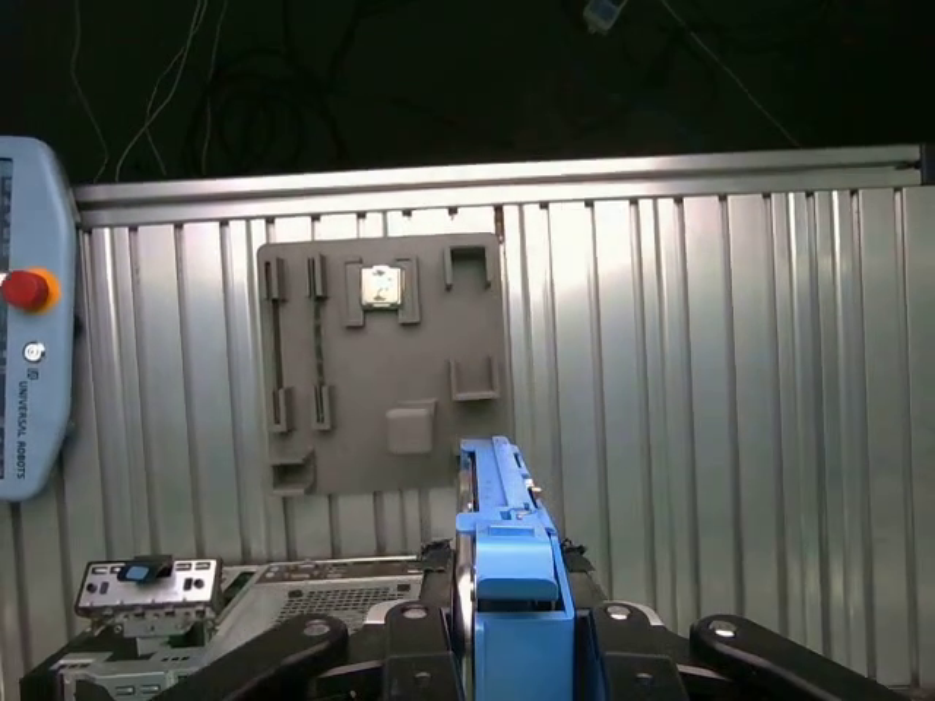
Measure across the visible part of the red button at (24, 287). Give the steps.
True span: about 2.9 cm
Opposite edges: (24, 272), (24, 310)
Apparent span = 310 - 272 = 38 px
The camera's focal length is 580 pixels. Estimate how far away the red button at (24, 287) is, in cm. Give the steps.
Depth = focal length * true span / apparent span = 580 * 2.9 / 38 = 44.3 cm
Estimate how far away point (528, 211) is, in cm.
50.4
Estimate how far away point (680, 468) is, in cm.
51.2
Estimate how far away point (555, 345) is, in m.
0.507
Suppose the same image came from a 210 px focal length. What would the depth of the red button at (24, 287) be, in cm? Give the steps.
Depth = focal length * true span / apparent span = 210 * 2.9 / 38 = 16.0 cm
